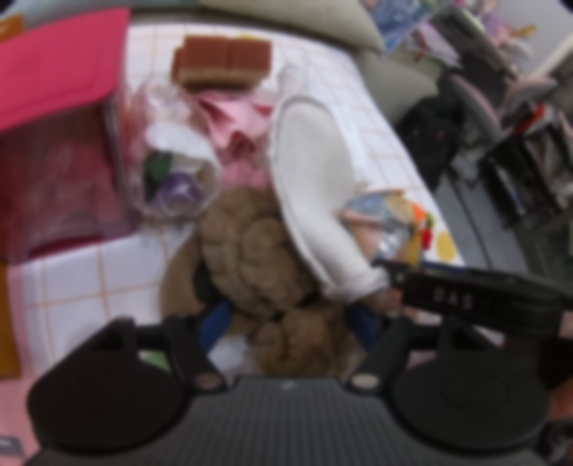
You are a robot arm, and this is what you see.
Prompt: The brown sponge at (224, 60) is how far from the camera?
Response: Depth: 15.4 cm.

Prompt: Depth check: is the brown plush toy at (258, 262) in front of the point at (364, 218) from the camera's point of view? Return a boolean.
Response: true

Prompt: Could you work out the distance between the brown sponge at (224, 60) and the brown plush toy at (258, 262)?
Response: Best guess: 14.1 cm.

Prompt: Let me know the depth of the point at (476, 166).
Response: Approximately 116.4 cm.

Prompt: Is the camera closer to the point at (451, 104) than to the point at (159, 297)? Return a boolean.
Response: false

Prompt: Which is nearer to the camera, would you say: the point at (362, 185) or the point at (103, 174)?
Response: the point at (103, 174)

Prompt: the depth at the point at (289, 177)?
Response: Around 15.3 cm.

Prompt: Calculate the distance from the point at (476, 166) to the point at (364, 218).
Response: 144.3 cm or so.

